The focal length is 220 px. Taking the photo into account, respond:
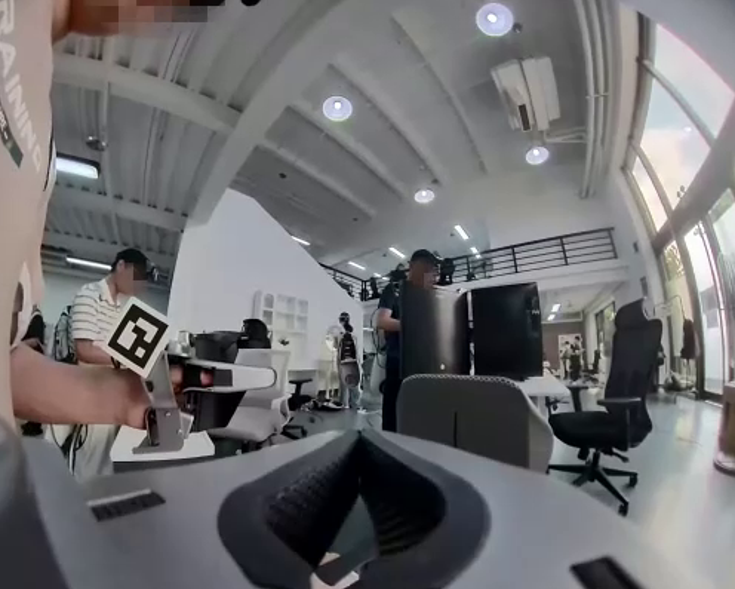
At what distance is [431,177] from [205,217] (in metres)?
6.193

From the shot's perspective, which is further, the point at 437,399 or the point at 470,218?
the point at 470,218

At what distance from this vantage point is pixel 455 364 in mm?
1051

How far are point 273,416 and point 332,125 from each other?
5.861 metres

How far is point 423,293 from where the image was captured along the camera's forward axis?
1.080m

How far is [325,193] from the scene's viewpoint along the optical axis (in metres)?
6.683

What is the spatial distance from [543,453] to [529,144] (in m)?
6.702

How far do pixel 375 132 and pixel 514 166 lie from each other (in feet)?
12.420

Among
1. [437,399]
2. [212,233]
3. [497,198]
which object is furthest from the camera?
[497,198]

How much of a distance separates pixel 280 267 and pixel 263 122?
9.685ft

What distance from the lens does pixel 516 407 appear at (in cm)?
39.4

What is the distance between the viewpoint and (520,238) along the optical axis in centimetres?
510.3

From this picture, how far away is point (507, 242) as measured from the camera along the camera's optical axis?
5332 mm

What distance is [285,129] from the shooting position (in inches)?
182.33

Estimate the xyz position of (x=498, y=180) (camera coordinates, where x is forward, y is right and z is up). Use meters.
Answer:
(5.523, 3.633, 3.247)

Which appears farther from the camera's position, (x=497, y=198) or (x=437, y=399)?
(x=497, y=198)

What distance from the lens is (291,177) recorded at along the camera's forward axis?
230.43 inches

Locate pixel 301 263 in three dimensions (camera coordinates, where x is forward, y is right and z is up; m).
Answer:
(4.461, -1.337, 0.649)

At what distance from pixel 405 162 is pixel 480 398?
266.95 inches

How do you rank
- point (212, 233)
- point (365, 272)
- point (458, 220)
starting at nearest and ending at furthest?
point (212, 233) → point (458, 220) → point (365, 272)

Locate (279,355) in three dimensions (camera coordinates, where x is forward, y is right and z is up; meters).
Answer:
(1.588, -0.673, -0.455)

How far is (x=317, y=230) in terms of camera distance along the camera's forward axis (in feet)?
27.508

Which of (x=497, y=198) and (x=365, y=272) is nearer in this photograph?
(x=497, y=198)
